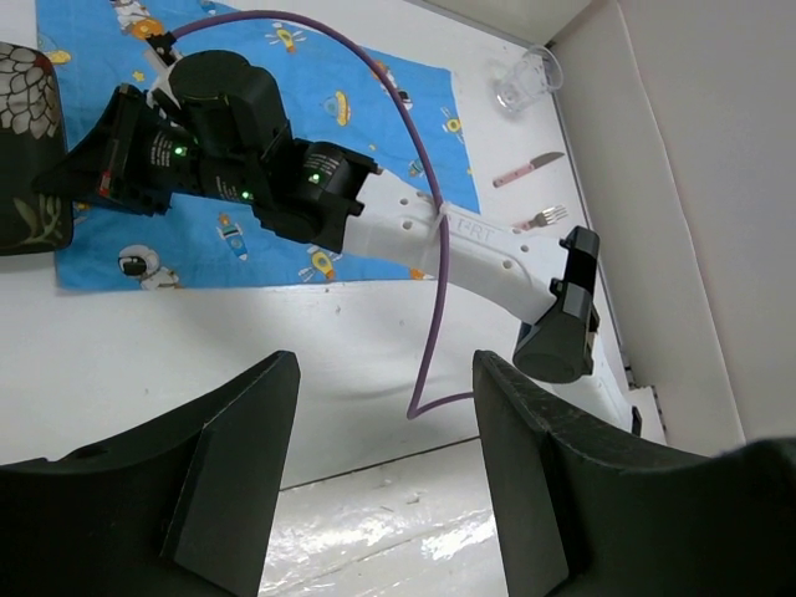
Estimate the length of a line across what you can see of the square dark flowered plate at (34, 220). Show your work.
True span ~ 18.0 cm
Edge pixels: (36, 51), (36, 251)
Apparent span = 251 - 51 = 200 px
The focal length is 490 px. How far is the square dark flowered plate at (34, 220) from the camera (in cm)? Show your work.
Depth = focal length * true span / apparent span = 490 * 18.0 / 200 = 44.1 cm
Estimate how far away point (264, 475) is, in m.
0.11
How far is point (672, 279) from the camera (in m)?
0.86
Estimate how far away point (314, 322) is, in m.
0.56
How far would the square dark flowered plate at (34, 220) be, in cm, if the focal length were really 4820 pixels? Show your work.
Depth = focal length * true span / apparent span = 4820 * 18.0 / 200 = 433.8 cm
